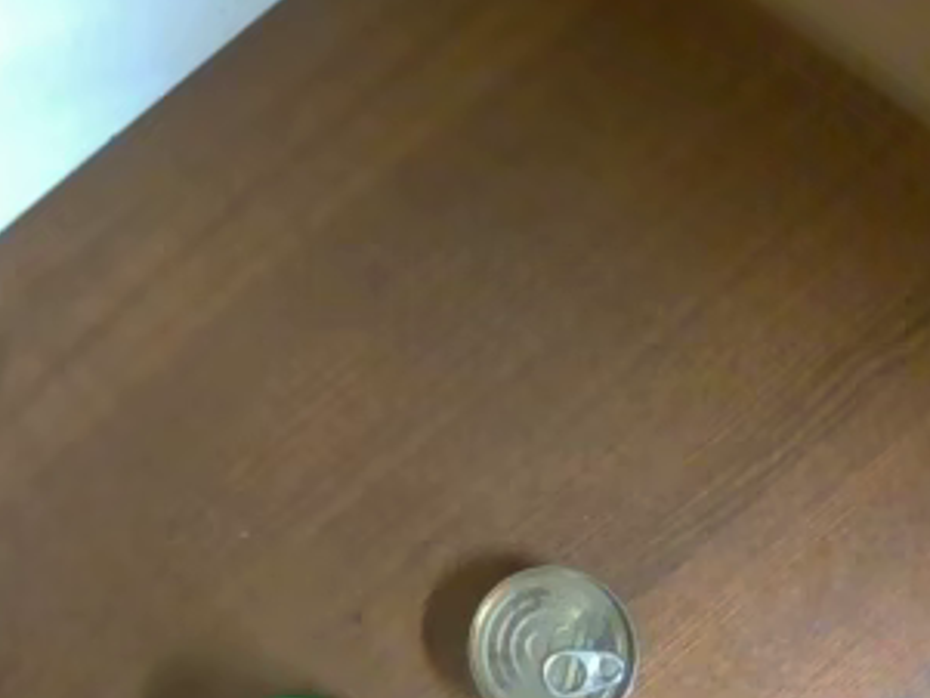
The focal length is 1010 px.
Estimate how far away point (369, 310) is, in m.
0.56
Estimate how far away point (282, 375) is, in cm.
56.4
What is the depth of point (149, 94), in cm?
63.7
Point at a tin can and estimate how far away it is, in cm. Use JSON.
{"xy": [551, 622], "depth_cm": 46.1}
